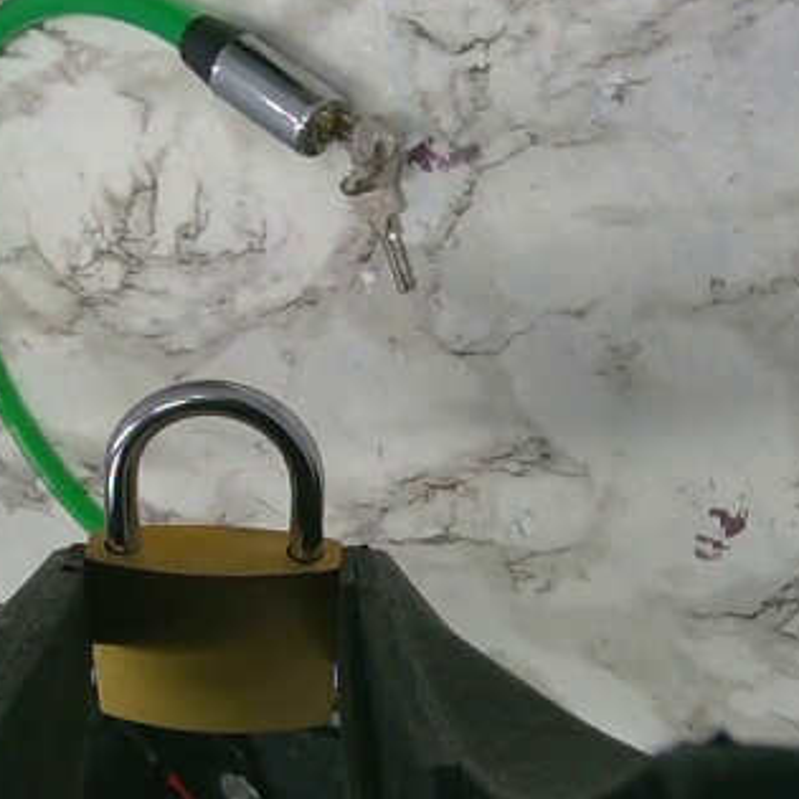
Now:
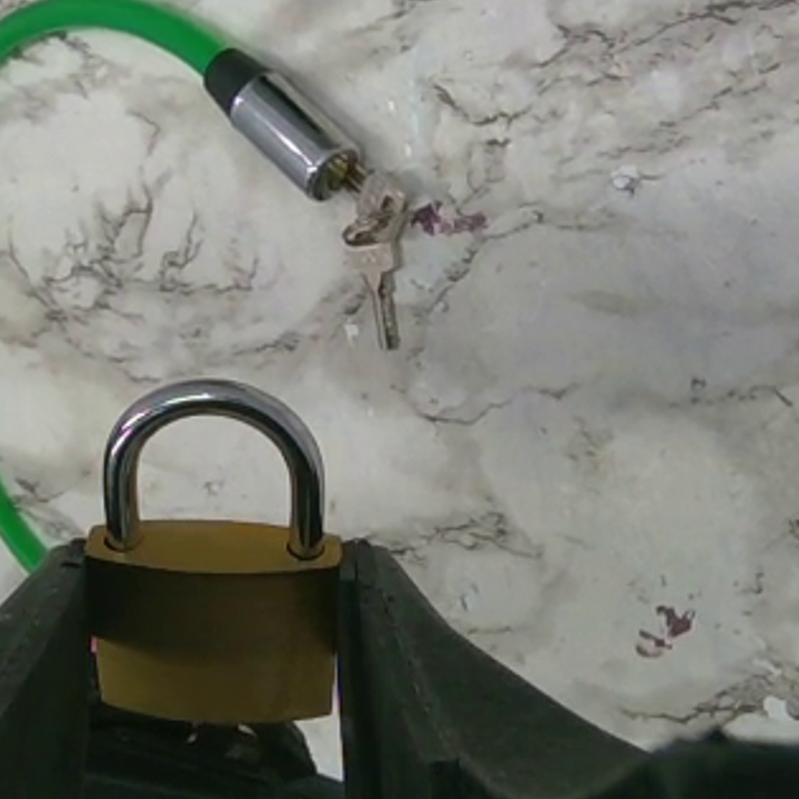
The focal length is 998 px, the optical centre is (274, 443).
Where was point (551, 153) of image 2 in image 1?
[534, 72]
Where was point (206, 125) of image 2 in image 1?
[192, 95]
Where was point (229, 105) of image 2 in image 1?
[208, 74]
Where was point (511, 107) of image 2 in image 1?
[486, 31]
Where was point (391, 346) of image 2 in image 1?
[409, 288]
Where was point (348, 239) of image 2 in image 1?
[347, 190]
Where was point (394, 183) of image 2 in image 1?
[383, 127]
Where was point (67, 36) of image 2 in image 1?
[45, 27]
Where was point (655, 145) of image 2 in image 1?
[638, 48]
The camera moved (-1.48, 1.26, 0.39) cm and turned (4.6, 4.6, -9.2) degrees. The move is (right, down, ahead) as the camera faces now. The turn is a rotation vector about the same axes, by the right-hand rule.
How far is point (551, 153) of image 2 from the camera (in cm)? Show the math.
Match in image 1: (534, 72)
Lens distortion: small
Corrected for the turn = (534, 72) rotated by (-4.6, -4.6, 9.2) degrees = (492, 204)
Shift in x = 492 − 551 = -59 px
Pixels from centre = 492 − 274 = 218 px
Depth = (focal length × move right − pixels from centre × move ahead) / shift = (998 × (-1.48) − 218 × 0.39) / (-59) = (-1477.04 − 85.02) / (-59) = -1562.06 / (-59) = 26.5 cm
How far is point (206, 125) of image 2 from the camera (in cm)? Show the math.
Match in image 1: (192, 95)
Lens distortion: small
Corrected for the turn = (192, 95) rotated by (-4.6, -4.6, 9.2) degrees = (164, 165)
Shift in x = 164 − 206 = -42 px
Pixels from centre = 164 − 274 = -110 px
Depth = (focal length × move right − pixels from centre × move ahead) / shift = (998 × (-1.48) − (-110) × 0.39) / (-42) = (-1477.04 − (-42.9)) / (-42) = -1434.14 / (-42) = 34.1 cm
